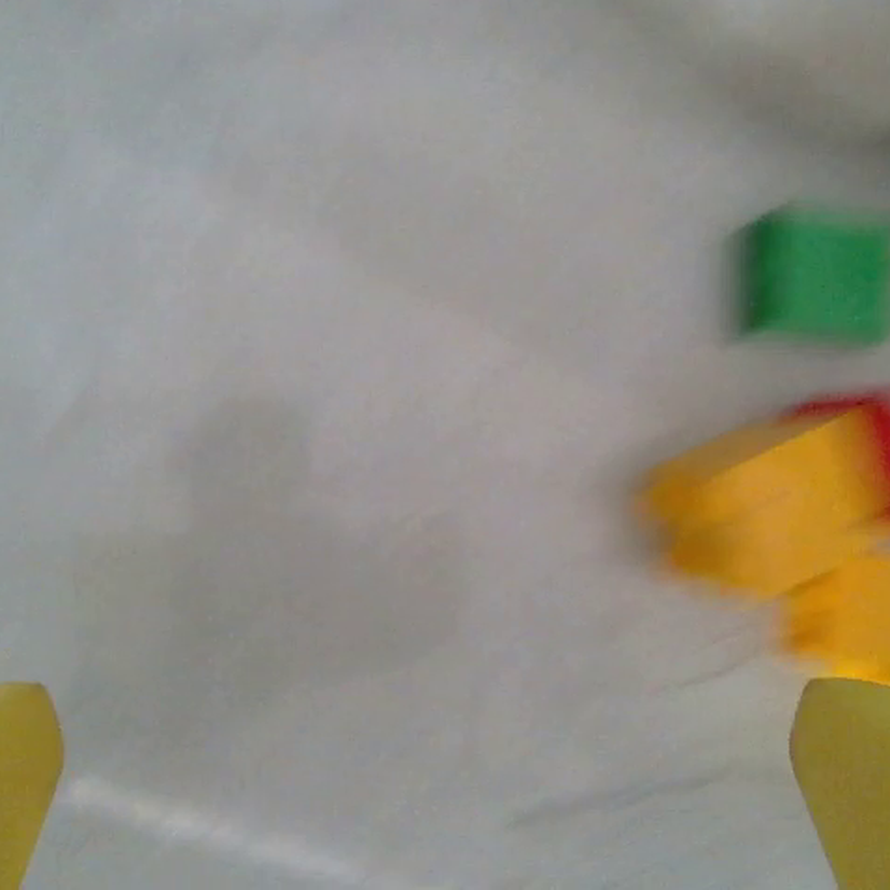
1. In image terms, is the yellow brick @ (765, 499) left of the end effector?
No.
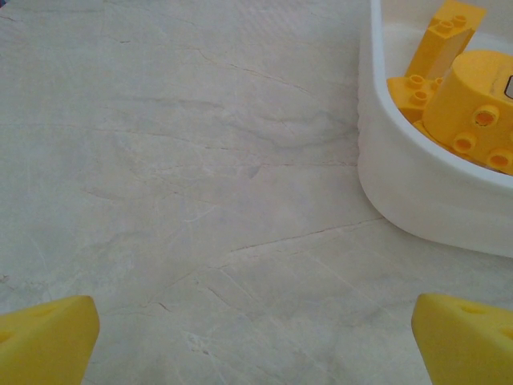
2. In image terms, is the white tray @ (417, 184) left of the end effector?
No.
